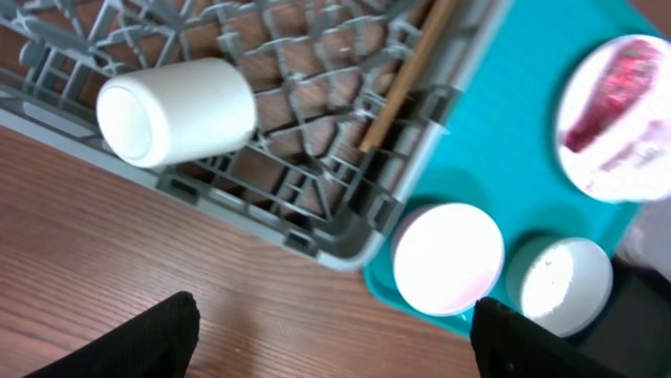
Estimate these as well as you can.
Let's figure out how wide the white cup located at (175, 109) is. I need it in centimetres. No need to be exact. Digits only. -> 6
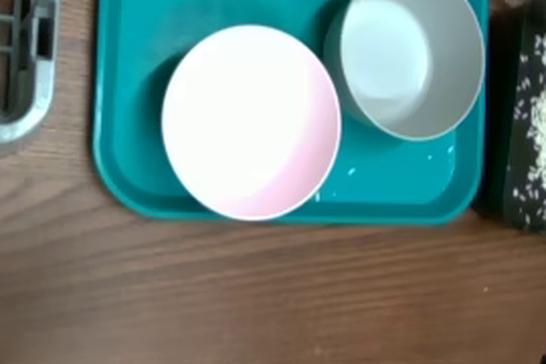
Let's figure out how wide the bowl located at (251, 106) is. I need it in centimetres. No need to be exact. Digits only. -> 11
